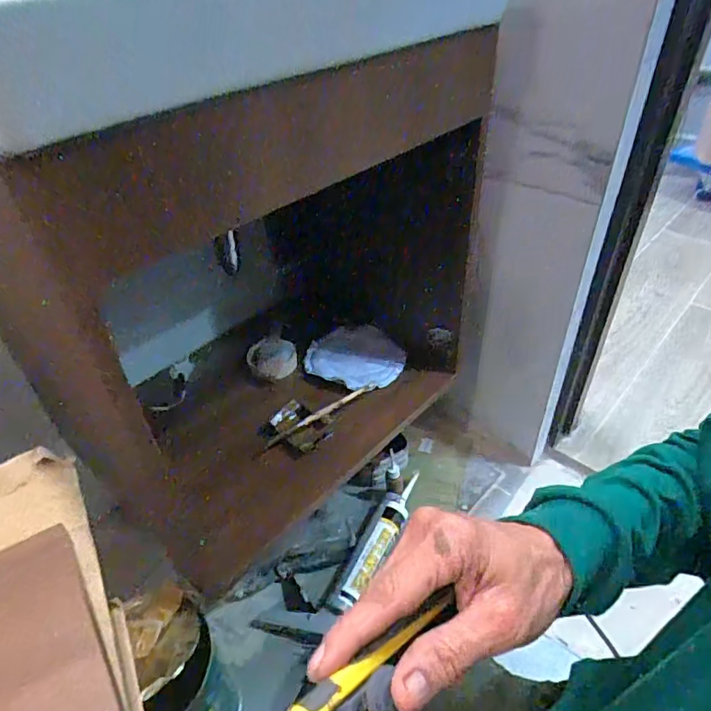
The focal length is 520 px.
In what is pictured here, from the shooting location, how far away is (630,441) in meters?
1.12

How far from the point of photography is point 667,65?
0.72m

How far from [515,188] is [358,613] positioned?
2.395ft

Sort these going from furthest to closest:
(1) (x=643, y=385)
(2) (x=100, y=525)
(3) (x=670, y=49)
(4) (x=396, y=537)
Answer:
(1) (x=643, y=385)
(4) (x=396, y=537)
(2) (x=100, y=525)
(3) (x=670, y=49)

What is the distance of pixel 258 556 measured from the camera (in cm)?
90.3

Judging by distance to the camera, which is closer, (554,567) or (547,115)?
(554,567)

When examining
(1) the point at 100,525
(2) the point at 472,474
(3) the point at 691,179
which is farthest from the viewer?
(3) the point at 691,179

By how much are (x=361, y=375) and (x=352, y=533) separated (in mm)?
280

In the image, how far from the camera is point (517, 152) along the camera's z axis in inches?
29.33

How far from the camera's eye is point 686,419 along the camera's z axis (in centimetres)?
116.8

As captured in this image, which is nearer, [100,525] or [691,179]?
[100,525]

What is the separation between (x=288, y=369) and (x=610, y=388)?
0.75m

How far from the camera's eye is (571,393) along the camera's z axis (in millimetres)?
1067

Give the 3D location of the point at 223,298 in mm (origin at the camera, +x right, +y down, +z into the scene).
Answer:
(-227, -98, 899)

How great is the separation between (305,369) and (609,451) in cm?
66.9

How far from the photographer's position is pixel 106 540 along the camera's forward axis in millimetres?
837

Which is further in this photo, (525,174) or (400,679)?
(525,174)

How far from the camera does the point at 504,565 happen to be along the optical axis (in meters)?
0.26

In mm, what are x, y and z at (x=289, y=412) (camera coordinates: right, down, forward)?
(-108, 92, 844)

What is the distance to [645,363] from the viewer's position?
1242 millimetres

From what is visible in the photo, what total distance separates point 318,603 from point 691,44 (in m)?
1.00

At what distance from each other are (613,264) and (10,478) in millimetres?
915

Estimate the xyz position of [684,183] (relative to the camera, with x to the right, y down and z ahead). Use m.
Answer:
(1.176, -0.616, 1.867)
